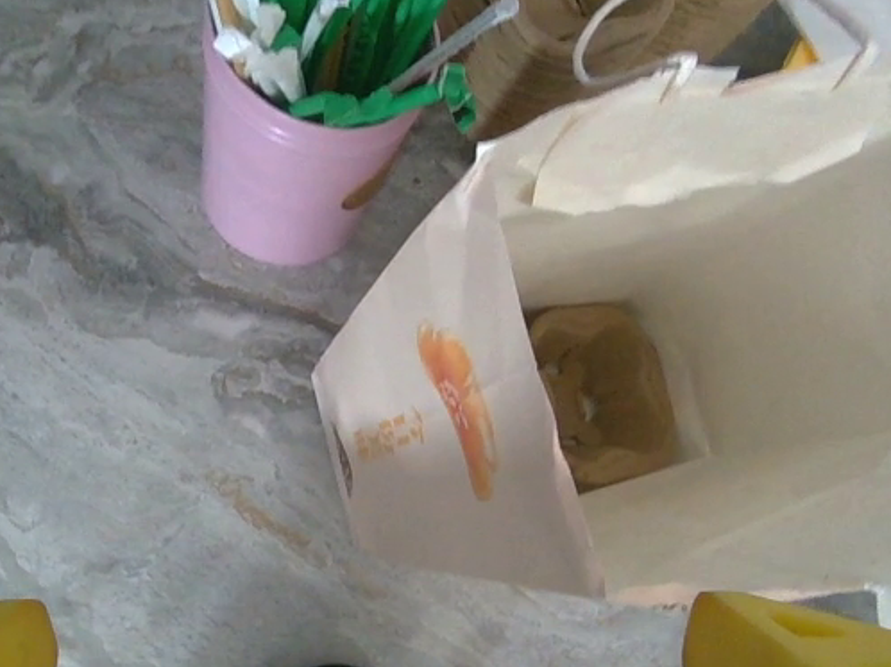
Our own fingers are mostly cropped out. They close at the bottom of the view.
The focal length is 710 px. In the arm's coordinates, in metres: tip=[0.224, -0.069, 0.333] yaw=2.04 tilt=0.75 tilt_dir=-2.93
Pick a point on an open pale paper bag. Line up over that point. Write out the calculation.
Open pale paper bag: at (455, 406)
Going straight down, the gripper lands at: (235, 581)
Gap right in the picture ≈ 0.050 m
Gap up in the picture ≈ 0.054 m
Picture right, in the arm's axes = (cos(yaw), sin(yaw)) = (cos(2.04), sin(2.04)) = (-0.452, 0.892)
Picture up, in the arm's axes = (-sin(yaw), cos(yaw)) = (-0.892, -0.452)
Move = gap right × picture right + gap up × picture up = 0.050 × (-0.452, 0.892) + 0.054 × (-0.892, -0.452) = (-0.071, 0.020) m
Target = tip + move = (0.224, -0.069) + (-0.071, 0.020) = (0.153, -0.049) m
Length of the move = √((-0.071)² + 0.020²) = 0.074 m
Already lined up (within 0.02 m)? 0.074 ≥ 0.02, so no
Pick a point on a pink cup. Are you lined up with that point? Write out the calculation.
Pink cup: at (285, 176)
Going straight down, the gripper lands at: (235, 581)
Gap right in the picture ≈ 0.008 m
Gap up in the picture ≈ 0.188 m
Picture right, in the arm's axes = (cos(yaw), sin(yaw)) = (cos(2.04), sin(2.04)) = (-0.452, 0.892)
Picture up, in the arm's axes = (-sin(yaw), cos(yaw)) = (-0.892, -0.452)
Move = gap right × picture right + gap up × picture up = 0.008 × (-0.452, 0.892) + 0.188 × (-0.892, -0.452) = (-0.171, -0.078) m
Target = tip + move = (0.224, -0.069) + (-0.171, -0.078) = (0.053, -0.147) m
Length of the move = √((-0.171)² + (-0.078)²) = 0.188 m
Lined up (within 0.02 m)? 0.188 ≥ 0.02, so no
